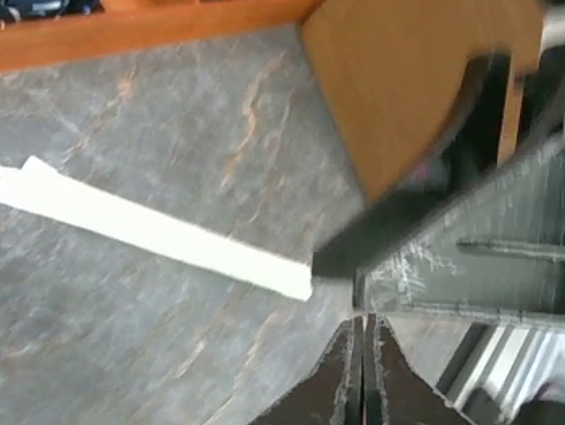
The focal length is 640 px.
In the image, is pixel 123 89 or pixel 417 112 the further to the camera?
pixel 417 112

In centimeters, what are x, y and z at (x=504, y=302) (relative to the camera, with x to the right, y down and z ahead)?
(7.2, 2.9, 19.7)

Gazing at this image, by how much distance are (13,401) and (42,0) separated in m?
0.26

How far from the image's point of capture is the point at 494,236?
19.7 cm

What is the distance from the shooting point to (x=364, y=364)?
0.11m

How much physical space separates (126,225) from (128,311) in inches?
2.47

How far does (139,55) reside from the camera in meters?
0.54

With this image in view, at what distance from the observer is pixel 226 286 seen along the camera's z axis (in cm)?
49.5

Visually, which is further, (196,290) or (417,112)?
(417,112)

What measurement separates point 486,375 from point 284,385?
24.6 centimetres

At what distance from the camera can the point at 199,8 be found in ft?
1.75

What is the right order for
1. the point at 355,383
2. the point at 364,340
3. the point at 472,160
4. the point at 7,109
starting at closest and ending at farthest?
the point at 355,383 < the point at 364,340 < the point at 472,160 < the point at 7,109

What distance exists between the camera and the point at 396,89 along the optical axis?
0.58m

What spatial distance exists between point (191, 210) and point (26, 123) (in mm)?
127

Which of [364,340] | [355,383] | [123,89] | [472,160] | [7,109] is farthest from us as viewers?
[123,89]

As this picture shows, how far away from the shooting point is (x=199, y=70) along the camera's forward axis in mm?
572

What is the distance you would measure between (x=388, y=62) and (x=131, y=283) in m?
0.30

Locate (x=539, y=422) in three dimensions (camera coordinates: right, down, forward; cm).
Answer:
(19.4, 15.9, 44.8)

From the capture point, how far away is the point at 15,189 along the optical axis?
17.17 inches

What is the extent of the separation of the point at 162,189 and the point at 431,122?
0.24 m

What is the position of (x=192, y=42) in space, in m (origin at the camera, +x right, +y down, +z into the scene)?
(-0.077, -0.148, 0.581)

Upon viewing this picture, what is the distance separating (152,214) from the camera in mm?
484

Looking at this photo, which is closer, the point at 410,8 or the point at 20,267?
the point at 20,267
